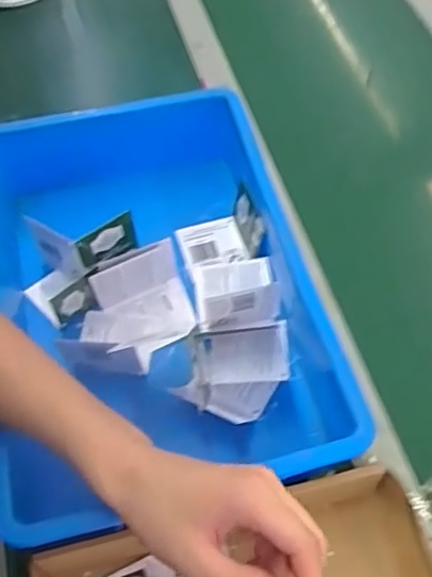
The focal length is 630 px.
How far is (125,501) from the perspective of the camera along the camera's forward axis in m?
0.36

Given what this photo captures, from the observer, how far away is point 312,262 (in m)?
0.69

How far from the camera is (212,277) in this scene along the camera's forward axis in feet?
2.03

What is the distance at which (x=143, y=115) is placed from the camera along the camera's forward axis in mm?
661

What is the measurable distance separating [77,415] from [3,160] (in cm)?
35.5

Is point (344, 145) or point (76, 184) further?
point (344, 145)

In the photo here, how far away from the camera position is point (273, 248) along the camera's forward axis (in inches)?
24.52

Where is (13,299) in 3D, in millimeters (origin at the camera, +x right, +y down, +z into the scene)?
(-199, 11, 625)

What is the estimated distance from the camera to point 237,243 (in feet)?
2.17

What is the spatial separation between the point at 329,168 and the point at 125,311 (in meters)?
1.54

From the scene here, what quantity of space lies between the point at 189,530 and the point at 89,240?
0.31 meters

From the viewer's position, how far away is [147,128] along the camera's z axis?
67.7cm

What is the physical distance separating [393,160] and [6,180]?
61.05 inches

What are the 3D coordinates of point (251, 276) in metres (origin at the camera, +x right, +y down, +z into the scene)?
(0.036, -0.012, 0.623)

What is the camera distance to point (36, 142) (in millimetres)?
657

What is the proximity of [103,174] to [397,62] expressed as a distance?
139.8cm

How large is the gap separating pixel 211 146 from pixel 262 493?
448 millimetres

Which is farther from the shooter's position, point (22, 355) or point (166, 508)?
point (22, 355)

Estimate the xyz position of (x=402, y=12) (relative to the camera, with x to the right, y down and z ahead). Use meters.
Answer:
(0.516, -0.763, 1.720)

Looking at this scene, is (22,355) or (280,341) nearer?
(22,355)

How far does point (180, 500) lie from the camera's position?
0.35 m

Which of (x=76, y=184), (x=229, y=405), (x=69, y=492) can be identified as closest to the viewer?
(x=69, y=492)

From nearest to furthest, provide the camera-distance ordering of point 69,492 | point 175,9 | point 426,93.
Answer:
point 69,492 < point 175,9 < point 426,93
